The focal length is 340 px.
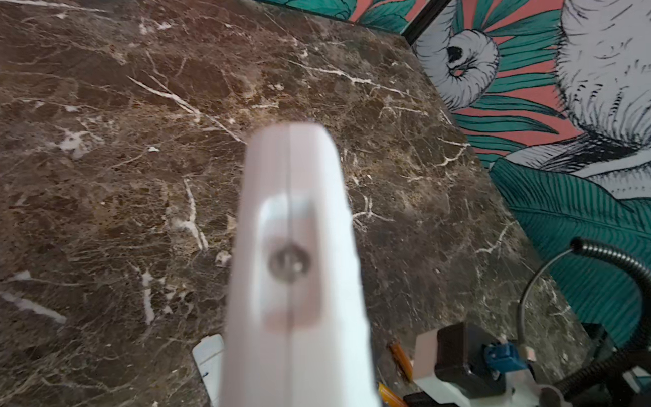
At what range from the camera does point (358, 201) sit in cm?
46.0

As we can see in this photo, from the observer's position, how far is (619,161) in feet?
2.063

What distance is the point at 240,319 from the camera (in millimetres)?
61

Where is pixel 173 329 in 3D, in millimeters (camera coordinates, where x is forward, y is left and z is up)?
(270, 122, -94)

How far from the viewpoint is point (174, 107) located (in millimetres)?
359

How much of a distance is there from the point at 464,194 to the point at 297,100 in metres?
0.352

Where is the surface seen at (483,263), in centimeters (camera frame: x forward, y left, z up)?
(56.1, -25.5, -9.0)

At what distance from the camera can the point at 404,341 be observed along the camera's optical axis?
1.307ft

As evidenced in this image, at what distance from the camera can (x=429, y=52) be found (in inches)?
33.68

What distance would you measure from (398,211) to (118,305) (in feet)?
1.194

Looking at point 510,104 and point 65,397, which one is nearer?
point 65,397

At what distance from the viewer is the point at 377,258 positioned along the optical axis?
0.433m

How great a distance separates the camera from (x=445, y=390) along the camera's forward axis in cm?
20.9

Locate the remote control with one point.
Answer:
[296,368]

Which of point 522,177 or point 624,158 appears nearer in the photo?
point 624,158

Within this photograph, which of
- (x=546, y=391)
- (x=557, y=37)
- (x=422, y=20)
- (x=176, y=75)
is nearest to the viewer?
(x=546, y=391)

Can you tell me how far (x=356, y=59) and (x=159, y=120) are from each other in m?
0.407
